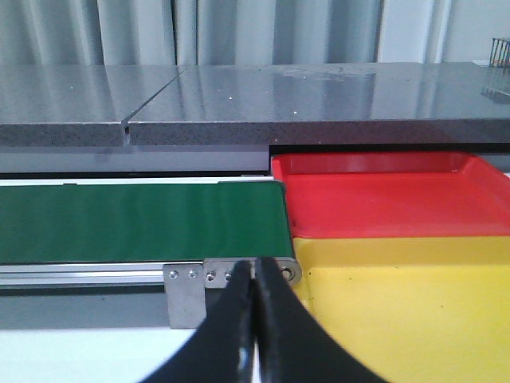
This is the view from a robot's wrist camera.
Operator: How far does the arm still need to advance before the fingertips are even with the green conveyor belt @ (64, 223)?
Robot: 24.5 cm
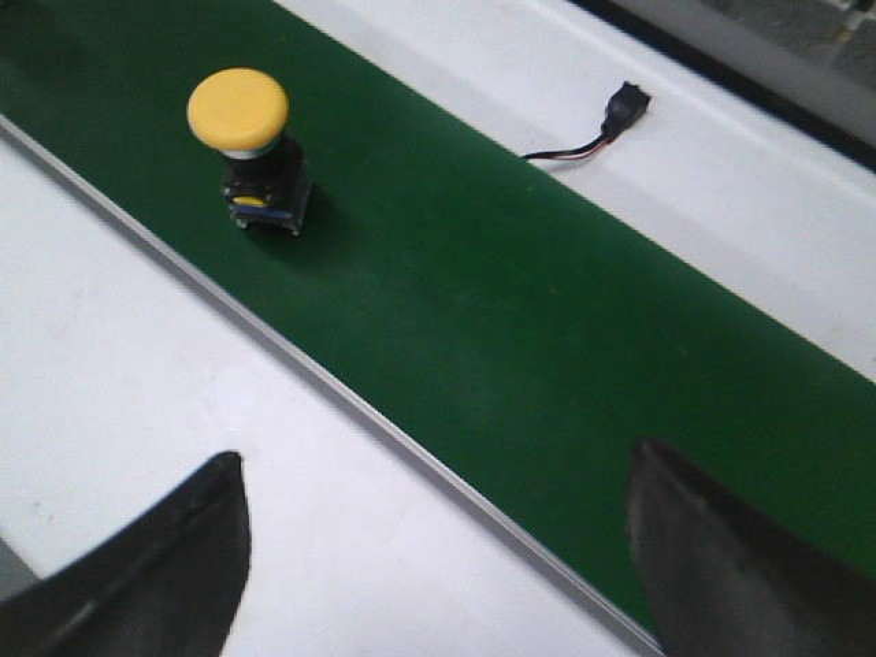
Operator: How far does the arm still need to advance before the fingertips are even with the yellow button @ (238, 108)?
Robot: 14.7 cm
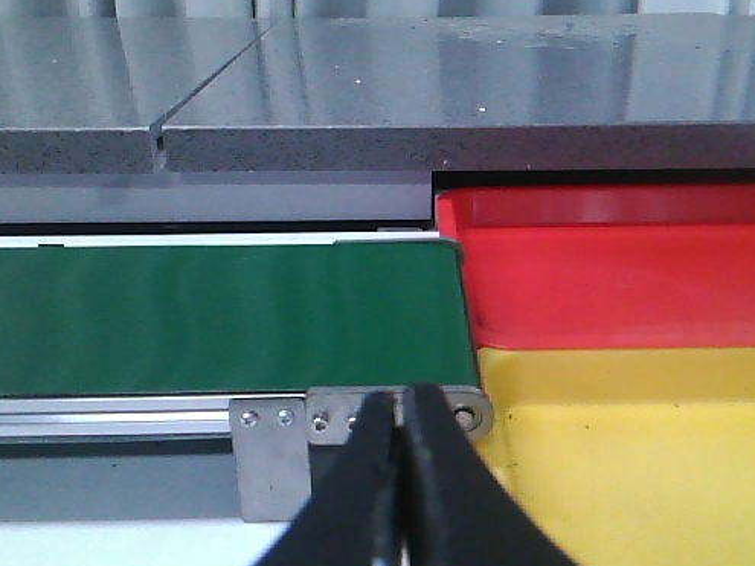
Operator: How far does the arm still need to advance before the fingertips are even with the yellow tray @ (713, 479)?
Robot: 20.6 cm
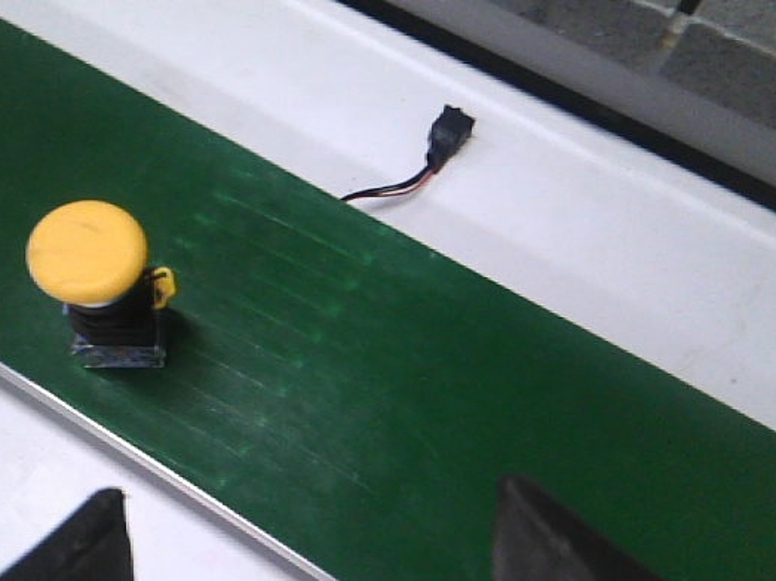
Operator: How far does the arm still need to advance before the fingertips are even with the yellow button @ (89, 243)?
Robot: 12.5 cm
